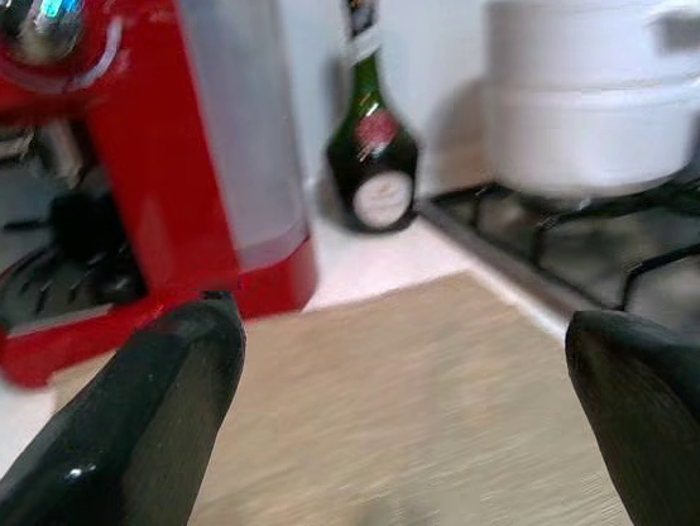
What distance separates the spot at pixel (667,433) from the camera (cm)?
6.7

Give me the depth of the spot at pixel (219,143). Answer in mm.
344

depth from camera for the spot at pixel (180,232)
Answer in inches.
14.0

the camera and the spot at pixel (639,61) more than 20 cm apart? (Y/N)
Y.

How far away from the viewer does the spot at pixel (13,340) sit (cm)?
35.4

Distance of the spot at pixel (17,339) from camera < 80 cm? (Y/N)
Y.

